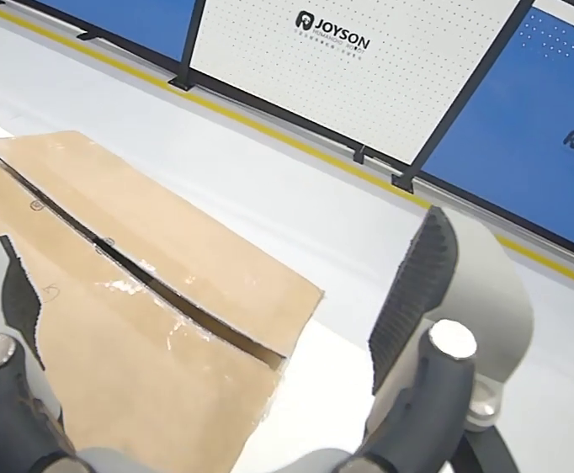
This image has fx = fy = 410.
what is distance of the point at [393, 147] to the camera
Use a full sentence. The camera's distance to the point at [393, 147] comes out to 7.8ft.
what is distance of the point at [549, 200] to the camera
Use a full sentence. The camera's distance to the point at [549, 200] comes out to 7.7ft.
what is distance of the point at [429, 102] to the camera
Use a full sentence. The camera's distance to the point at [429, 102] comes out to 7.2ft.
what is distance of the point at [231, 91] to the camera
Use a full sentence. The camera's distance to the point at [231, 91] comes out to 7.8ft.
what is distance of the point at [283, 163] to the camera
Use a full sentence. The camera's distance to the point at [283, 163] comes out to 6.8ft.
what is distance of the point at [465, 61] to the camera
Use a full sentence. The camera's distance to the point at [465, 61] comes out to 6.7ft.
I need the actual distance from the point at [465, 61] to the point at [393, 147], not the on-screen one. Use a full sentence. The point at [465, 61] and the point at [393, 147] sit about 1.9ft from each other.
